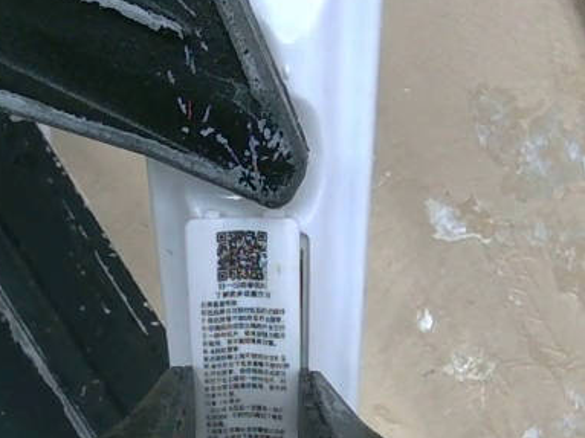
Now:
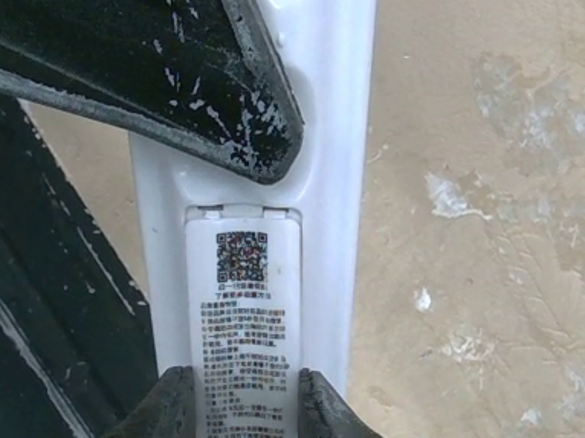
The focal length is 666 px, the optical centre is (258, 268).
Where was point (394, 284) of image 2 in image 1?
[397, 305]
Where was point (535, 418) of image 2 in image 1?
[536, 437]
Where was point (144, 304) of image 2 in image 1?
[158, 325]
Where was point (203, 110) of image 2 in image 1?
[213, 137]
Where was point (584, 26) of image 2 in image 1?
[575, 60]
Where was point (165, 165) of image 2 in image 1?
[178, 188]
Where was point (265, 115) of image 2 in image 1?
[270, 141]
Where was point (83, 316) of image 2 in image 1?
[98, 336]
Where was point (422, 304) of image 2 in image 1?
[424, 324]
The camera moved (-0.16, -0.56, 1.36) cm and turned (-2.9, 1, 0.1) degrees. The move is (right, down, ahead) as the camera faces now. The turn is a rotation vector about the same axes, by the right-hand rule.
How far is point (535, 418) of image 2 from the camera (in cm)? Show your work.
Same point in image 1: (536, 437)
Lens distortion: small
Corrected for the turn = (536, 437) rotated by (2.9, -1, -0.1) degrees = (520, 400)
Parallax in y = 400 − 418 = -18 px
Pixels from centre = 400 − 268 = 132 px
Depth = (focal length × move down − pixels from centre × move ahead) ÷ parallax = (666 × (-0.56) − 132 × 1.36) ÷ (-18) = (-372.96 − 179.52) ÷ (-18) = -552.48 ÷ (-18) = 30.7 cm
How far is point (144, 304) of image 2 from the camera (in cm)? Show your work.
Same point in image 1: (158, 325)
Lens distortion: small
Corrected for the turn = (158, 325) rotated by (2.9, -1, -0.1) degrees = (146, 291)
Parallax in y = 291 − 304 = -13 px
Pixels from centre = 291 − 268 = 23 px
Depth = (focal length × move down − pixels from centre × move ahead) ÷ parallax = (666 × (-0.56) − 23 × 1.36) ÷ (-13) = (-372.96 − 31.28) ÷ (-13) = -404.24 ÷ (-13) = 31.1 cm
